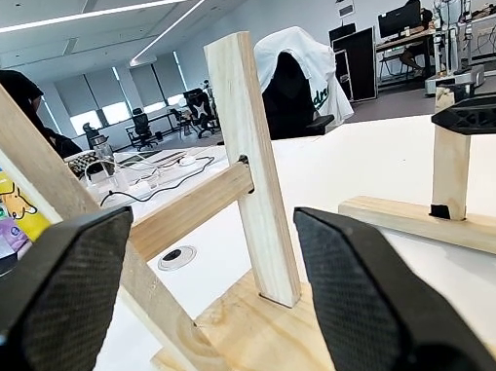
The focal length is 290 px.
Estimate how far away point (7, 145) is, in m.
0.12
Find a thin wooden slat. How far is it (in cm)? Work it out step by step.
Position in the image: (232, 66)
Edges: (226, 37), (280, 302)
Size in the image = sqrt((280 - 226)**2 + (302 - 37)**2) = 270 px
Physical size ~ 20.9 cm
Depth = focal length * physical size / size in the image = 290 * 20.9 / 270 = 22.4 cm
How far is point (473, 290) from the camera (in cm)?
22.8
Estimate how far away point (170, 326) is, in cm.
16.9
